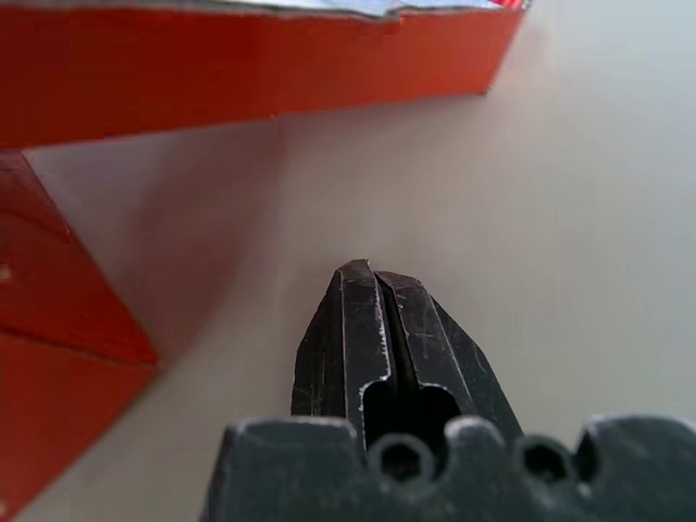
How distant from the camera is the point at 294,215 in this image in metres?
0.116

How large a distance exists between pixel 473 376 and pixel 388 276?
2.6 cm

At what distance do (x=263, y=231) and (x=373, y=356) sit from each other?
0.062 m

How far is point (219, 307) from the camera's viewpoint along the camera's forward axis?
4.21 inches

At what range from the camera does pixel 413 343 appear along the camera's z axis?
66 mm

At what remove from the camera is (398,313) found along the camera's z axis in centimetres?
7.2

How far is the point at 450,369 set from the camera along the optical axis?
0.207 ft

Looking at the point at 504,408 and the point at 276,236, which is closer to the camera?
the point at 504,408

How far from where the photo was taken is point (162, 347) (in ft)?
0.341

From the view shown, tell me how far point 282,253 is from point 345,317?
47 mm

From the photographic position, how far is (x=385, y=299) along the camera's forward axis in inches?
3.02

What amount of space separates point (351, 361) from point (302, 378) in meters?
0.010

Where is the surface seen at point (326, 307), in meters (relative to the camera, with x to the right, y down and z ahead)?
(-0.003, 0.008, 0.076)

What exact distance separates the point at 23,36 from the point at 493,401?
0.317 feet

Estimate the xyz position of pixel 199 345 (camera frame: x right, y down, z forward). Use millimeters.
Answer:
(-35, 20, 103)

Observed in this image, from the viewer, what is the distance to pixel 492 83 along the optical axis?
0.132 m

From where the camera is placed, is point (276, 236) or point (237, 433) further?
point (276, 236)

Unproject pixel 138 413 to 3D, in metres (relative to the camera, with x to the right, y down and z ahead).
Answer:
(-0.047, 0.035, 0.098)

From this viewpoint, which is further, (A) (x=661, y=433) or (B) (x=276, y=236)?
(B) (x=276, y=236)

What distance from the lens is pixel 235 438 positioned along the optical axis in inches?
2.05

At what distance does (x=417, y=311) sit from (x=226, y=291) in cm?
5.5
